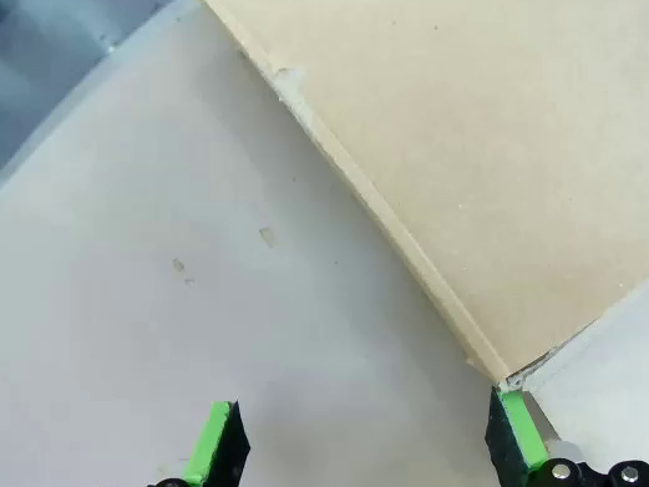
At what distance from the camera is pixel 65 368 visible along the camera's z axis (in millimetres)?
273

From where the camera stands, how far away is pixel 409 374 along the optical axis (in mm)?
229

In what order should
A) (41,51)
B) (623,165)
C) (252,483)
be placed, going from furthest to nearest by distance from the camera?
(41,51), (252,483), (623,165)

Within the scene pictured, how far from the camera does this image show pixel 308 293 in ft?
0.813

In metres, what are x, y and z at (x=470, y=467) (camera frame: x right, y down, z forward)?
(0.078, 0.120, 0.213)

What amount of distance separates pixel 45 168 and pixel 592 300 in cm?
36.3

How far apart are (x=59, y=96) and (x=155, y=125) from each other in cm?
159.1

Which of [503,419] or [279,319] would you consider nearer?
[503,419]

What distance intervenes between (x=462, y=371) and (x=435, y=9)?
175 mm

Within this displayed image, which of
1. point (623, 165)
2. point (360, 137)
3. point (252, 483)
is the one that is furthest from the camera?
point (252, 483)

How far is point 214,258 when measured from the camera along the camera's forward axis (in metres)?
0.262

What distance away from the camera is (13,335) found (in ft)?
0.947

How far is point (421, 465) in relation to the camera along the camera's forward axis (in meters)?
0.219

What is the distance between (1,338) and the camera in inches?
11.47

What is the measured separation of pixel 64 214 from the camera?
29.4 cm

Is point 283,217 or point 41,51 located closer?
point 283,217

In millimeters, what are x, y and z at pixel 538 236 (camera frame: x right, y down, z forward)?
(61, -3, 119)

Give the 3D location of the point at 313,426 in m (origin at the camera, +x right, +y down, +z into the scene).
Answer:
(-0.006, 0.100, 0.234)

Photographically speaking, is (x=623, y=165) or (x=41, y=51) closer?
(x=623, y=165)

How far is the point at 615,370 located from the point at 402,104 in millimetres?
112

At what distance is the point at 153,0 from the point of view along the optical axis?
1.394m

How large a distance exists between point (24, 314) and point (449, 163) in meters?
0.319

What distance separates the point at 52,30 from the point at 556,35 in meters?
1.695
